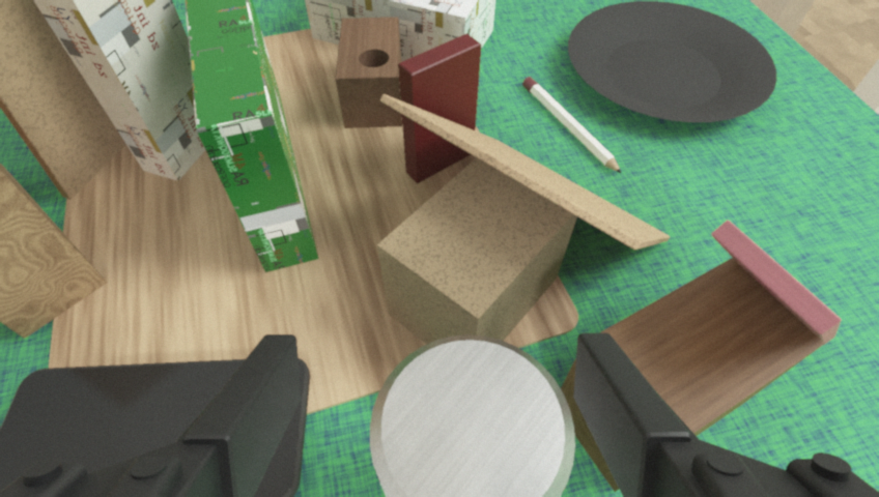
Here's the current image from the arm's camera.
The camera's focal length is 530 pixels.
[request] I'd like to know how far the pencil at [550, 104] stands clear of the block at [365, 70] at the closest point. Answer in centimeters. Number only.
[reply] 10.3
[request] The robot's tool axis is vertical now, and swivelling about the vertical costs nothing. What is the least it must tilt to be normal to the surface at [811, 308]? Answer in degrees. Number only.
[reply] 42
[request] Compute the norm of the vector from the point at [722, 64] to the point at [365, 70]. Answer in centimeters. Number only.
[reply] 31.6
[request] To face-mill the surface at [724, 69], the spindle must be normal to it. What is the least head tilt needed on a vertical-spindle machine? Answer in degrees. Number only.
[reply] 24
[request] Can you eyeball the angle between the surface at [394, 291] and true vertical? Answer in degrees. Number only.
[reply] 0
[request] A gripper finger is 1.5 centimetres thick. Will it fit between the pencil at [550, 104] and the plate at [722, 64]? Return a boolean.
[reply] True
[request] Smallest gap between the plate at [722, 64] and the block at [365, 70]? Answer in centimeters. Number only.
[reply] 14.4
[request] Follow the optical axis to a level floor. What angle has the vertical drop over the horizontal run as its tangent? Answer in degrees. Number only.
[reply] 54
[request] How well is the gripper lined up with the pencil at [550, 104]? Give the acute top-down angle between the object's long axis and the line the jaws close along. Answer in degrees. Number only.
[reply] 62
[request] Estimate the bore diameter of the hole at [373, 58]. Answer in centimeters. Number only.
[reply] 2.3
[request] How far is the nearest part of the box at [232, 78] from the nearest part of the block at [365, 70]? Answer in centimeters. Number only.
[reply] 4.3
